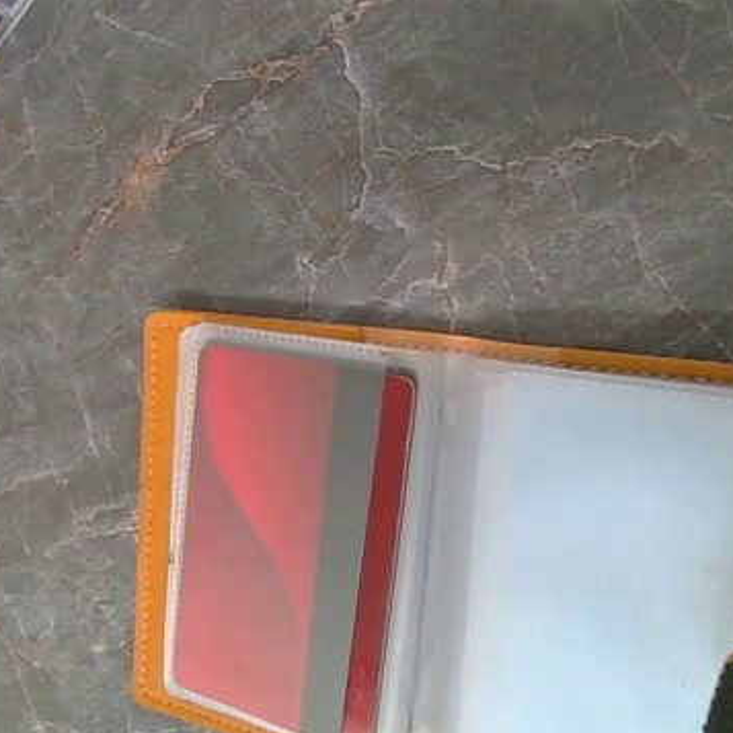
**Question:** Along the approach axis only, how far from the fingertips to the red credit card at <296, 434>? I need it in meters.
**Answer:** 0.086 m or so.

